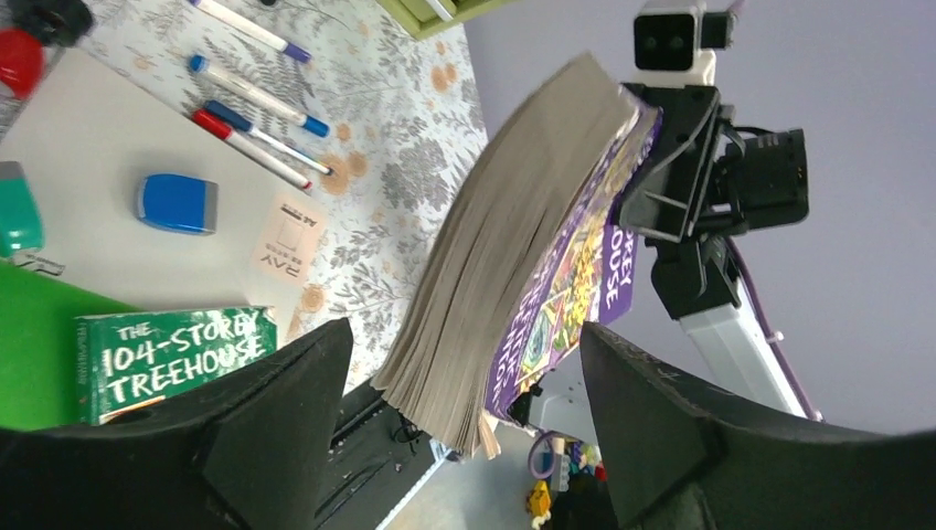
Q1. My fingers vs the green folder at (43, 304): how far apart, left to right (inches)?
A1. Left by 10.9in.

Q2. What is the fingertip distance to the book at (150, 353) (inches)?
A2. Roughly 11.2in.

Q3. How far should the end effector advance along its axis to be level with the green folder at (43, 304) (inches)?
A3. Roughly 3.9in.

